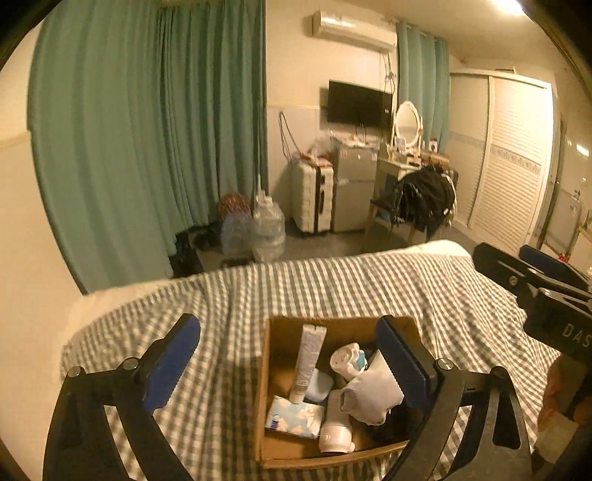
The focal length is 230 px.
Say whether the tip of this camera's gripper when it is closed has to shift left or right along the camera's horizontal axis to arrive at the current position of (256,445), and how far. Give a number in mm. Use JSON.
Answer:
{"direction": "left", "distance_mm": 28}

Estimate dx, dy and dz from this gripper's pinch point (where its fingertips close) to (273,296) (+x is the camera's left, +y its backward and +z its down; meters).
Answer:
(0.029, -0.332, 0.053)

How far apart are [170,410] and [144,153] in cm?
154.7

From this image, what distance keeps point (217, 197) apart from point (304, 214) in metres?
0.905

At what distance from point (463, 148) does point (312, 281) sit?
109.80 inches

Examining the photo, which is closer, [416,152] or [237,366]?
[237,366]

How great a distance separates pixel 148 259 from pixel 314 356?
4.197 feet

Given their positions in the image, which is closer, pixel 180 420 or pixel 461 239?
pixel 180 420

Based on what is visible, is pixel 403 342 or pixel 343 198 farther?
pixel 343 198

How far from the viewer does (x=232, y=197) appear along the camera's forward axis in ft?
6.991

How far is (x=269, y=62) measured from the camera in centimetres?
151.3

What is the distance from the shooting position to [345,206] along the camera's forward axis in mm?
1956

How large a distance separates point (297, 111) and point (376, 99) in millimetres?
830

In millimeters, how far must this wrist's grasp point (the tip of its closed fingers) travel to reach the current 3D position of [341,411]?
222

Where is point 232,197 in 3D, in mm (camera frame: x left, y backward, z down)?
(537, -2131, -549)

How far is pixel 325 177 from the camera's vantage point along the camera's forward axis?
5.718ft

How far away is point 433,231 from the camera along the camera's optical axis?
1313mm

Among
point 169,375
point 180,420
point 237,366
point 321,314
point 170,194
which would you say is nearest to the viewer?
point 169,375

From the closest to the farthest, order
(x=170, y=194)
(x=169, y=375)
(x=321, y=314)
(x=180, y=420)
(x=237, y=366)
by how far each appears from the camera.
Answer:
(x=169, y=375) < (x=180, y=420) < (x=237, y=366) < (x=321, y=314) < (x=170, y=194)

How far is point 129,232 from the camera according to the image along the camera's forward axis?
100.3cm

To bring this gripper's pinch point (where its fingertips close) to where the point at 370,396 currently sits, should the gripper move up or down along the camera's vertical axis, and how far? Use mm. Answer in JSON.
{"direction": "down", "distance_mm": 137}

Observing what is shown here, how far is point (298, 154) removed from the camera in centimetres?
200.1

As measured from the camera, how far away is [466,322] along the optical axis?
370 mm

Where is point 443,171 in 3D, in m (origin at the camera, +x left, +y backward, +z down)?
(-1.107, -1.267, -0.586)

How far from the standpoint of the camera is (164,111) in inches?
58.19

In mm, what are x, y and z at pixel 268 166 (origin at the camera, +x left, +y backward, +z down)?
(176, -2044, -824)

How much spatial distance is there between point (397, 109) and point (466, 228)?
5.202 ft
